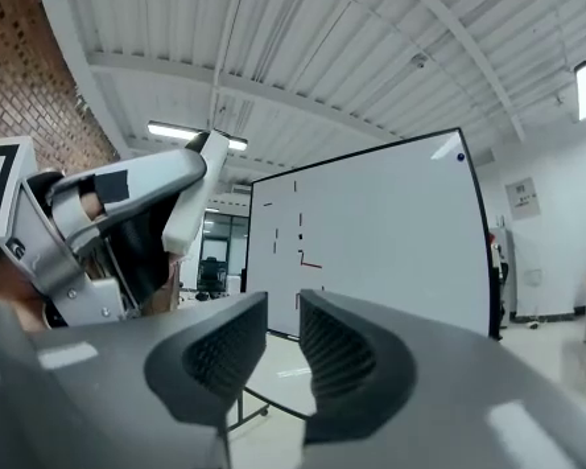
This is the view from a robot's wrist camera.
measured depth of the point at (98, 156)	1.86 meters
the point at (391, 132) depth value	2.53 meters
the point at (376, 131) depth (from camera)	2.40 meters
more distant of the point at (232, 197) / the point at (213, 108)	the point at (232, 197)
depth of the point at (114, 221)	0.10 meters
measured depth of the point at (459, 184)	0.64 meters
